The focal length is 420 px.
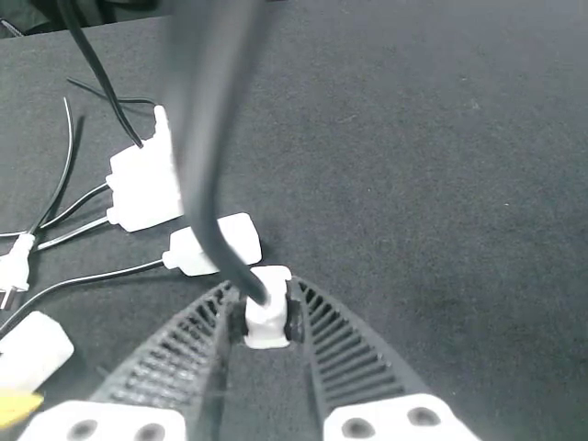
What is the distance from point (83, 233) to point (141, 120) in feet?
0.304

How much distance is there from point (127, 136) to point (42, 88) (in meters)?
0.100

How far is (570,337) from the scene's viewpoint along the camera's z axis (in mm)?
205

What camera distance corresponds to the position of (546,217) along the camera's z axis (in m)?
0.235

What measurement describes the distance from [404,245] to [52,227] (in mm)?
223

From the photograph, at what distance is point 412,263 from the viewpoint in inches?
9.16

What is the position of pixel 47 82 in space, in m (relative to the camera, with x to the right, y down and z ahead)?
(-0.196, -0.107, 0.340)

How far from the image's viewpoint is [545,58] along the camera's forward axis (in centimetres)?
28.8

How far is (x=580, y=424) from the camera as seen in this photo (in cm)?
18.7

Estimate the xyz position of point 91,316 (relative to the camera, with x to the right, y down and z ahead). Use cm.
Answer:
(-11.5, 6.0, 24.4)

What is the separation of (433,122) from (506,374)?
0.156m

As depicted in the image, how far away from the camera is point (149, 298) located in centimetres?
24.3

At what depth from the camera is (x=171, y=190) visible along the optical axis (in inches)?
10.43

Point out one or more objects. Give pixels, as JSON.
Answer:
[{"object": "small white plug", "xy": [267, 307]}]

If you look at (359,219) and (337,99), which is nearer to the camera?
(359,219)

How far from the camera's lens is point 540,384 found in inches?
7.77

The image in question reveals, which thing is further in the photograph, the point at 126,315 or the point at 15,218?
the point at 15,218

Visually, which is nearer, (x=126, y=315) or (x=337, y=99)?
(x=126, y=315)
